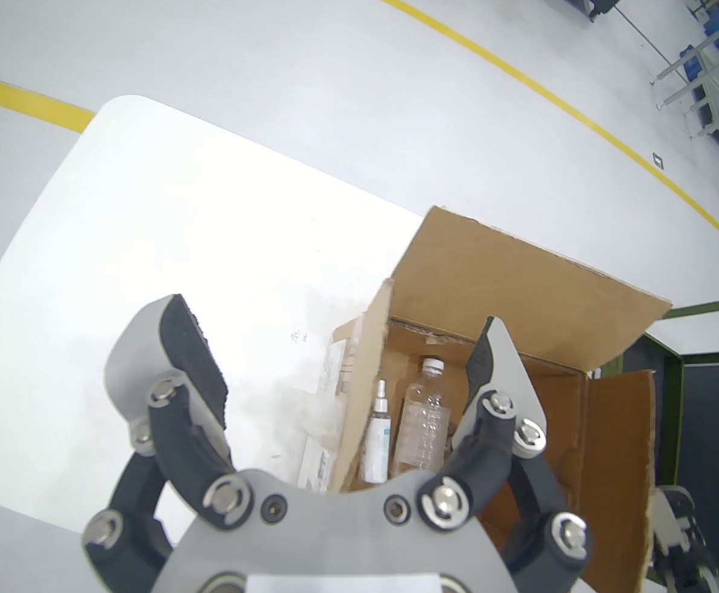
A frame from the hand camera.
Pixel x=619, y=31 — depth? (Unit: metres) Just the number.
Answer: 2.662
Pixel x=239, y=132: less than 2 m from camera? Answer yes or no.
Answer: Yes.
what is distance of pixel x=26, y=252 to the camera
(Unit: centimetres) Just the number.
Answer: 32.2
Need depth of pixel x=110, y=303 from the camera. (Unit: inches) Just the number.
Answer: 13.6
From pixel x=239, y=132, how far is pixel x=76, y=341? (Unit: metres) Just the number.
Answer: 1.042
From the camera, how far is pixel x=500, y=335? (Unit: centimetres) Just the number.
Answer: 11.0
